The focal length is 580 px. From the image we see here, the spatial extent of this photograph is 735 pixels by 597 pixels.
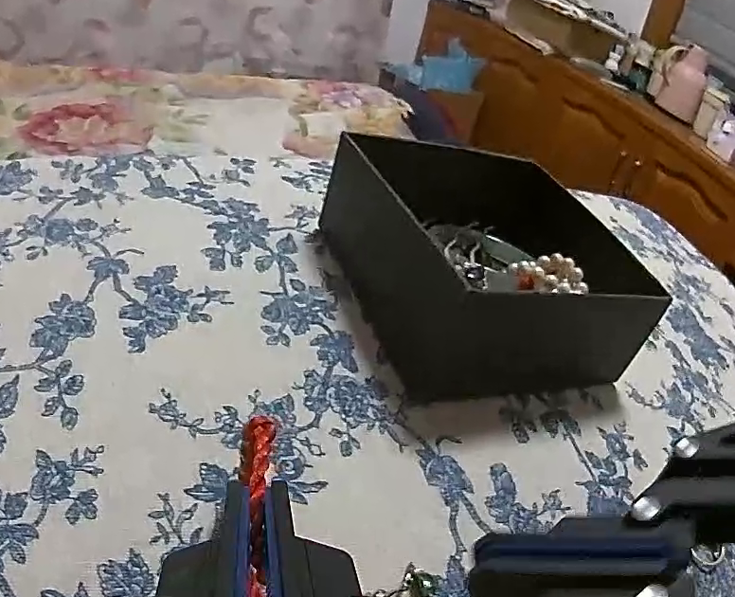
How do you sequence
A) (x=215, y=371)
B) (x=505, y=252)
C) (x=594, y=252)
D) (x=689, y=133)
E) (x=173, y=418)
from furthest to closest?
(x=689, y=133)
(x=505, y=252)
(x=594, y=252)
(x=215, y=371)
(x=173, y=418)

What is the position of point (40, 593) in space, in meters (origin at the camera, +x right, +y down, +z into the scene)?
(-0.085, 0.078, 0.122)

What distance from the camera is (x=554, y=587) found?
128 mm

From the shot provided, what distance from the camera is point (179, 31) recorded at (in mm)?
1830

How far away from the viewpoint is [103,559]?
13.8cm

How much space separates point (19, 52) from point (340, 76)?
1202mm

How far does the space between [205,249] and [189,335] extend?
0.203 ft

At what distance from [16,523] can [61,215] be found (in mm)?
172

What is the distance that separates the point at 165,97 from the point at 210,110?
11.0cm

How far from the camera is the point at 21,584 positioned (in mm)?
122

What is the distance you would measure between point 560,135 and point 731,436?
5.604 feet

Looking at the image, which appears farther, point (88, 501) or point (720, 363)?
point (720, 363)

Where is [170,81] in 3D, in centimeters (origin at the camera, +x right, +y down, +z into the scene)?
(-43.0, -50.6, 121.7)

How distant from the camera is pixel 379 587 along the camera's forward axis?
15.9 centimetres

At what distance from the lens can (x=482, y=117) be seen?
78.07 inches

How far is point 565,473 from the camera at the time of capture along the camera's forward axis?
0.22m

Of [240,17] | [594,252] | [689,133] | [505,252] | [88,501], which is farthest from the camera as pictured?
[240,17]

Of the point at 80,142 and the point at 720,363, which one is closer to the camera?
the point at 720,363

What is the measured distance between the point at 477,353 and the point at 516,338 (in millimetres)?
17

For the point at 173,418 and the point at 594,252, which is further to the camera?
the point at 594,252

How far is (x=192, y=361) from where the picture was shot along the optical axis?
20.8 centimetres

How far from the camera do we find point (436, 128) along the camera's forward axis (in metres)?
1.39

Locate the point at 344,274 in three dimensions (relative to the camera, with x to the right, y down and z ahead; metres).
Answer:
(-0.011, -0.012, 0.282)
